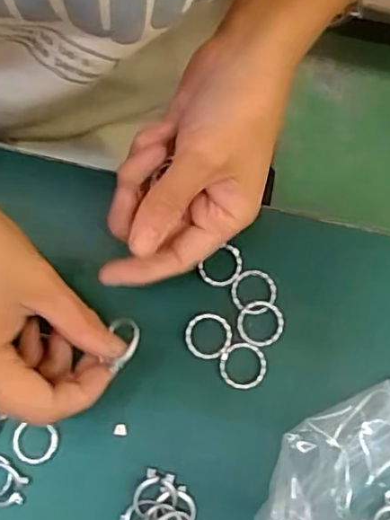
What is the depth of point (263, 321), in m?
0.306
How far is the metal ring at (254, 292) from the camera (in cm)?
31.4
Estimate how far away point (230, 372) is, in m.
0.304
